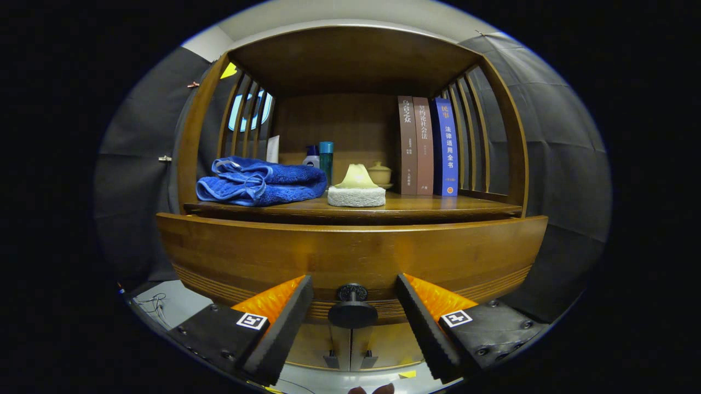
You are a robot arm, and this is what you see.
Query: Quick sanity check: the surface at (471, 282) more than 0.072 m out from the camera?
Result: Yes.
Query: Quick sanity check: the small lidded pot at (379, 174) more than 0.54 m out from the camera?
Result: No.
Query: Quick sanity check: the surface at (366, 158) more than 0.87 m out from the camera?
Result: No.
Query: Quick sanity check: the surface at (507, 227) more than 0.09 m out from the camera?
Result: Yes.
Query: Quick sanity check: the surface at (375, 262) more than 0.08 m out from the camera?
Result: Yes.
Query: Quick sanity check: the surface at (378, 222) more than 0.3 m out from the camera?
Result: No.
